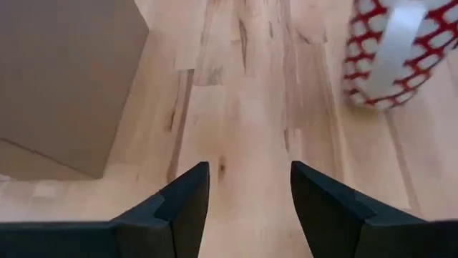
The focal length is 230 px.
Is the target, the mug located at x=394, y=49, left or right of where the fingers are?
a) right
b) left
a

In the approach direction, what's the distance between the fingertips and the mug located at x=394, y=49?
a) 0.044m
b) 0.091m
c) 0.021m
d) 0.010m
b

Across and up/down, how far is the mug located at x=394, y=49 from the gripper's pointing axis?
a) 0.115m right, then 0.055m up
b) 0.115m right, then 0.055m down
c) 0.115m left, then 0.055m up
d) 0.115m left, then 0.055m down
a

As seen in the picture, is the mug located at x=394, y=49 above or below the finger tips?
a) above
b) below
a

